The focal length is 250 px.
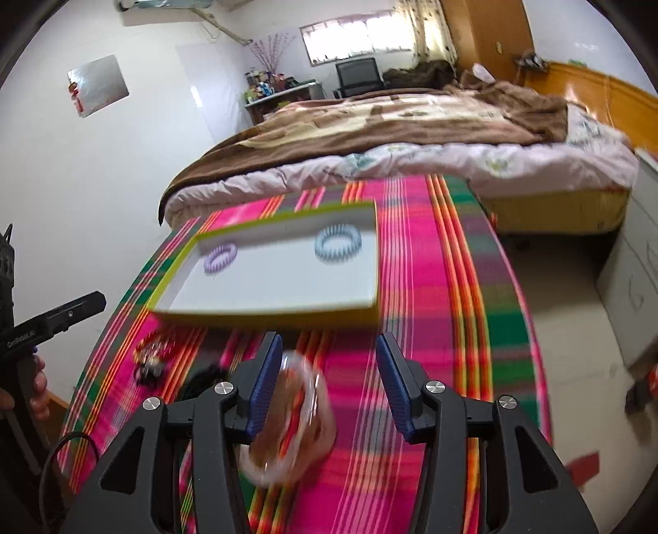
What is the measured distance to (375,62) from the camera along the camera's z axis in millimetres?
1845

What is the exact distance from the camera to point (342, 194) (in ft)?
1.248

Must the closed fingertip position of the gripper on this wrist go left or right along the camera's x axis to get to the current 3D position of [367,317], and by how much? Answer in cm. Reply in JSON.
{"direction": "right", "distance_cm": 3.0}

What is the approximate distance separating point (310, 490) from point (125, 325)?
366 mm

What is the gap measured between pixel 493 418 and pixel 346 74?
289.5cm

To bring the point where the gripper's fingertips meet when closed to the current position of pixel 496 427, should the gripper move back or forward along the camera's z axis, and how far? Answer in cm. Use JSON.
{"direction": "back", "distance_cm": 7.3}

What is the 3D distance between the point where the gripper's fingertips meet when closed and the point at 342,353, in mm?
72

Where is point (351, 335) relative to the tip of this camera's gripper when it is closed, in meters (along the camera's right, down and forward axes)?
(0.019, 0.013, 0.076)

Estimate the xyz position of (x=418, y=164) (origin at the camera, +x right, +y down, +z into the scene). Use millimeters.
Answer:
(222, -272, 548)

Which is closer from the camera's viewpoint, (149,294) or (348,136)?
(149,294)

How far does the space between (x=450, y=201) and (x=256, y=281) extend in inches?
10.57

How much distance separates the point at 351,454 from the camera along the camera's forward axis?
0.451 ft

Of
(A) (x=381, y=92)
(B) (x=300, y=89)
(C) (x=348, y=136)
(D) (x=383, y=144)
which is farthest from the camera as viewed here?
(B) (x=300, y=89)

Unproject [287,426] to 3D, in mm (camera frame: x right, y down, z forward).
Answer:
(-28, 106, 154)

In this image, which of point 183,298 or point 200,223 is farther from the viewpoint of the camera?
point 200,223

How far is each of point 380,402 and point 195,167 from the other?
1018 millimetres

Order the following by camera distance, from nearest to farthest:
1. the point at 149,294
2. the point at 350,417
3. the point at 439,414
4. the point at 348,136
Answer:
1. the point at 439,414
2. the point at 350,417
3. the point at 149,294
4. the point at 348,136

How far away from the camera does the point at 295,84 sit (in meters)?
2.130

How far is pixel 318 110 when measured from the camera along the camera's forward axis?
3.931ft

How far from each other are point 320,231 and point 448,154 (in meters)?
0.454

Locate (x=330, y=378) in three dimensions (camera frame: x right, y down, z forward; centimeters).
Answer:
(0.3, 7.9, 18.2)

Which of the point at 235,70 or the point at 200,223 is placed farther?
the point at 235,70

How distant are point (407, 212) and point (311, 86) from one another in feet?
8.277

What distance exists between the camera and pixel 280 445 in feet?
0.463

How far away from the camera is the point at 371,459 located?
131 millimetres

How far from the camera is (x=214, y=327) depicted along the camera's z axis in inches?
9.86

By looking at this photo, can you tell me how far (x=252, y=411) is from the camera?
70 millimetres
